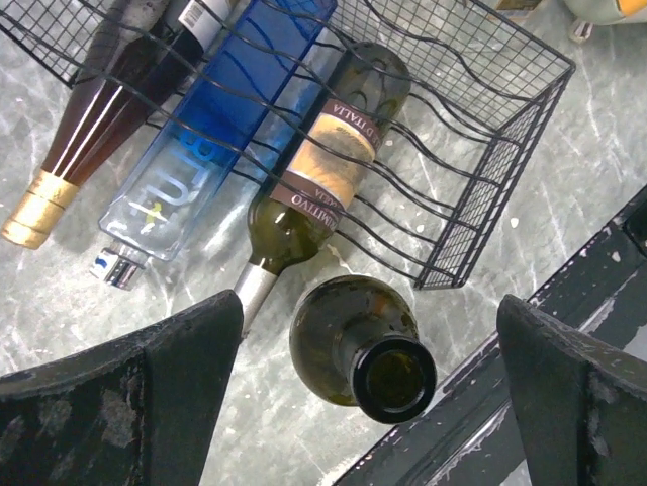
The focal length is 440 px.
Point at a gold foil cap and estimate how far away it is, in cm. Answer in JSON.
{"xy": [49, 196], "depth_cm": 34.4}
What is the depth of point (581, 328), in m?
0.475
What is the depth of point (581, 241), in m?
0.489
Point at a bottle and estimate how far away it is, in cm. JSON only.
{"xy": [361, 359], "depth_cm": 14.7}
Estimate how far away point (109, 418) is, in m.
0.078
